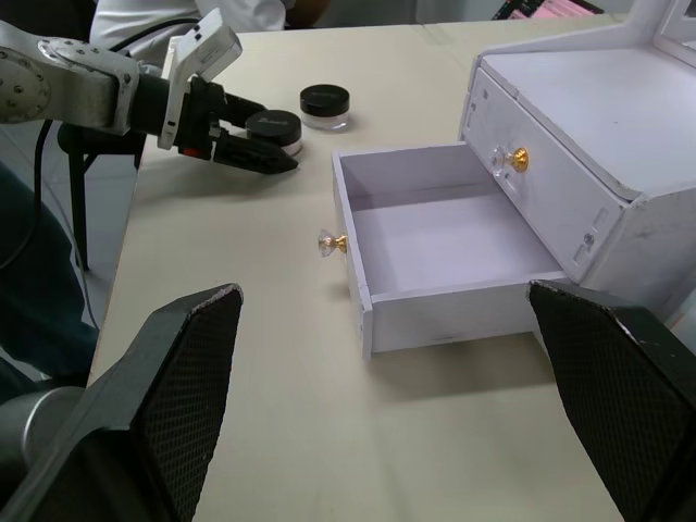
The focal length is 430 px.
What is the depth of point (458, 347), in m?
0.26
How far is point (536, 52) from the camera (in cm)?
27.8
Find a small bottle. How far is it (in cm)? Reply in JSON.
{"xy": [324, 103], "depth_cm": 42.9}
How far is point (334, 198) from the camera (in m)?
0.34
